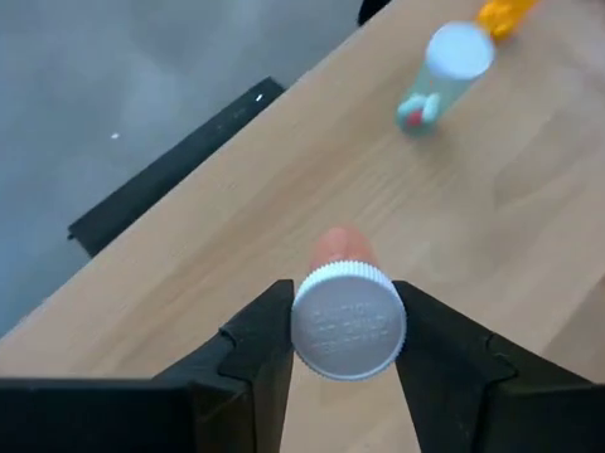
Query: Give me the range from the camera to the spot at (x=237, y=244).
Result: ~0.208 m
Query: Check if the spot at (x=122, y=33) is closer to camera than the pink bottle at (x=344, y=315).
Result: no
Query: Say the depth of the spot at (x=403, y=400).
Result: ~0.198 m
Query: Estimate the camera's range to the spot at (x=288, y=235).
Result: ~0.210 m
Query: What depth would a depth sensor at the camera report for the spot at (x=495, y=78)?
Result: ~0.234 m
Query: Give me the depth of the spot at (x=380, y=419).
Result: ~0.196 m
